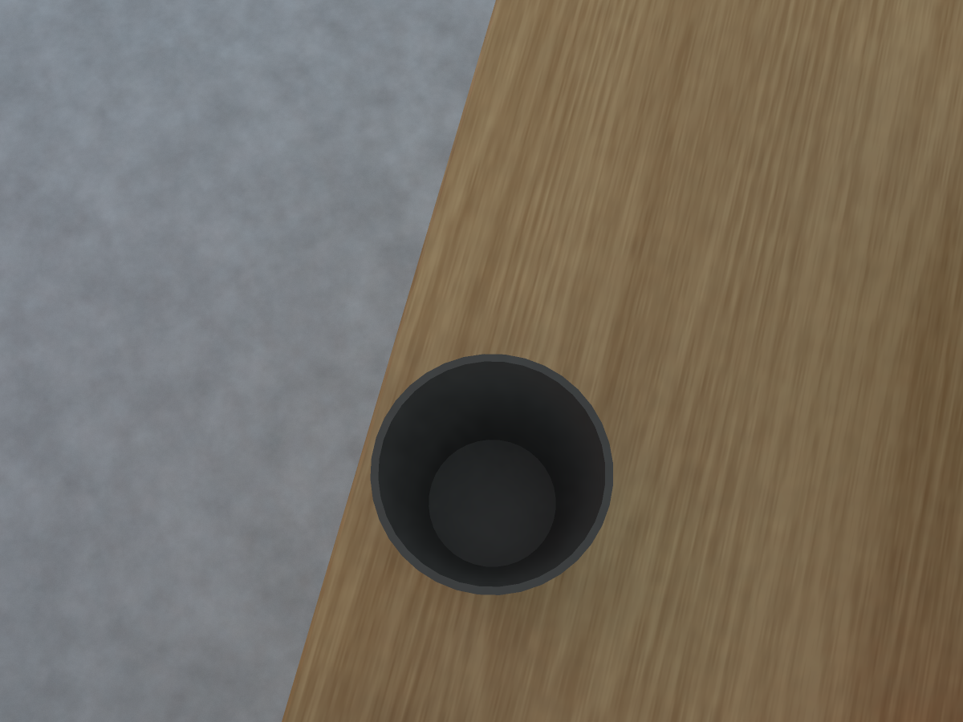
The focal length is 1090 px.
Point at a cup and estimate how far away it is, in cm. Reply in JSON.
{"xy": [492, 474], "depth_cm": 50.2}
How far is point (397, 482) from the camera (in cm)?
44.1
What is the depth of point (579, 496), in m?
0.451
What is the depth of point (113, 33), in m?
1.418
